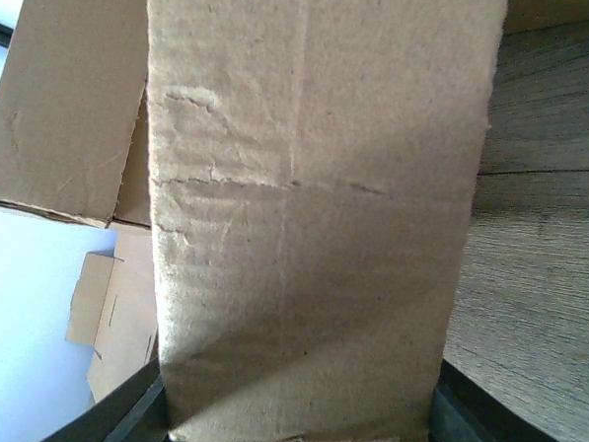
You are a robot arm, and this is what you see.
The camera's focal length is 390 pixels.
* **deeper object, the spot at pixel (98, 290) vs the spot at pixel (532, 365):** the spot at pixel (98, 290)
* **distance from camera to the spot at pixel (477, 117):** 6.4 centimeters
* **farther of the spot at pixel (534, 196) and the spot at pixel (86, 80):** the spot at pixel (86, 80)
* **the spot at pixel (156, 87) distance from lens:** 6.4 centimeters
